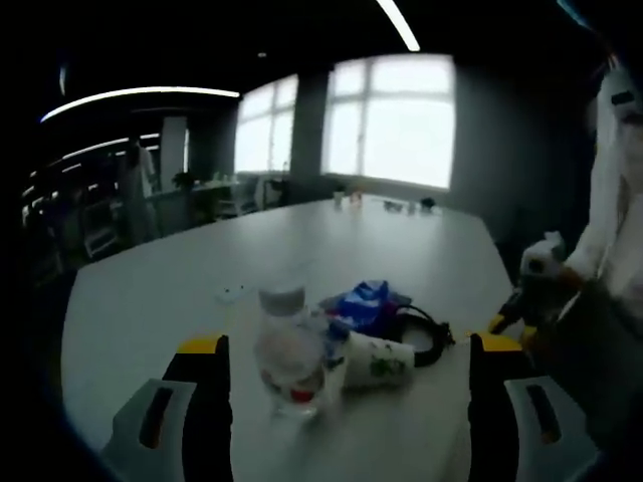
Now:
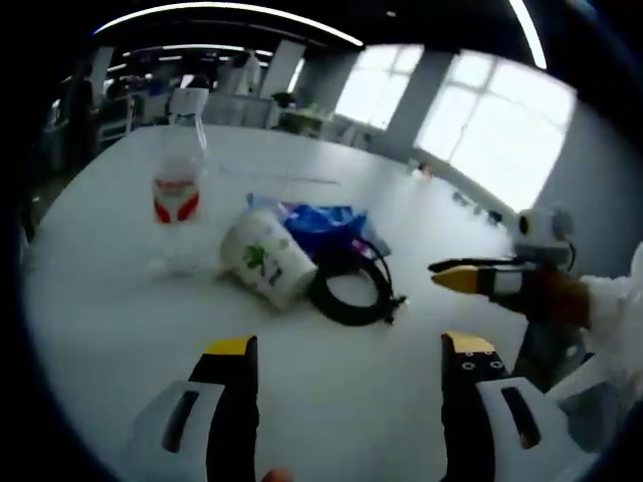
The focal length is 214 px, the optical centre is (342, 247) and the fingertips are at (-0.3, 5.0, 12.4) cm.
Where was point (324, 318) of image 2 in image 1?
[420, 370]
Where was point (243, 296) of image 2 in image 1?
[372, 395]
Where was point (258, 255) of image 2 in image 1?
[383, 365]
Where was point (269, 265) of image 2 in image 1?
[394, 366]
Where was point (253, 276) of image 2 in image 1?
[383, 379]
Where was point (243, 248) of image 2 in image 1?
[367, 368]
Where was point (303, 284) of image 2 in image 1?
[412, 360]
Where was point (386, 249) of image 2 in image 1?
[407, 299]
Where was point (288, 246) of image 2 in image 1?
[391, 346]
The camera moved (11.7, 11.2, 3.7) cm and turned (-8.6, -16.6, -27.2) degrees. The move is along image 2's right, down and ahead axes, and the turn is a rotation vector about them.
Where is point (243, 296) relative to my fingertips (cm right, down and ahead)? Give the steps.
In image 1: (372, 395)
Lens distortion: large, but it has little effect on this depth
Without the rotation = (372, 395) rotated by (8.6, 16.6, 27.2) degrees = (369, 368)
Disparity in x = 369 − 243 = 126 px
Pixels from centre = 369 − 342 = 27 px
Depth = (focal length × move right − pixels from centre × move ahead) / disparity = (214 × 11.7 − 27 × 3.7) / 126 = (2503.8 − 99.9) / 126 = 2403.9 / 126 = 19.1 cm
Right of the camera ≈ -9.8 cm
Down from the camera ≈ 4.8 cm
From the fingertips = (right, down, depth) − fingertips = (-9.8, 4.8, 19.1) − (-0.3, 5.0, 12.4) = (-9.5, -0.2, 6.7) cm
If I closed now, would that point be between the fingertips? no
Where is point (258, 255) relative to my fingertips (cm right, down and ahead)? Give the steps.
In image 1: (383, 365)
Lens distortion: large, but it has little effect on this depth
Without the rotation = (383, 365) rotated by (8.6, 16.6, 27.2) degrees = (392, 352)
Disparity in x = 392 − 258 = 134 px
Pixels from centre = 392 − 342 = 50 px
Depth = (focal length × move right − pixels from centre × move ahead) / disparity = (214 × 11.7 − 50 × 3.7) / 134 = (2503.8 − 185) / 134 = 2318.8 / 134 = 17.3 cm
Right of the camera ≈ -7.2 cm
Down from the camera ≈ 0.7 cm
From the fingertips = (right, down, depth) − fingertips = (-7.2, 0.7, 17.3) − (-0.3, 5.0, 12.4) = (-6.9, -4.3, 4.9) cm
If I closed now, would that point be between the fingertips? no
